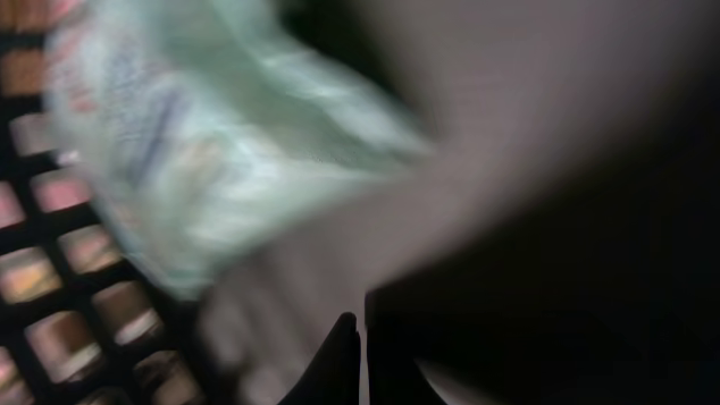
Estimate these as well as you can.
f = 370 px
**Question:** How far is point x=417, y=33 from where the picture was taken, in inches? No need to be exact. Leave out the unit.
**Answer:** 3

**Question:** Work out how far point x=549, y=389 is from the camera's viewpoint. [inches] No need to be exact. Leave out the unit.
**Answer:** 3

**Question:** Tell which is farther away: point x=338, y=281 or point x=538, y=249.
**Answer:** point x=338, y=281

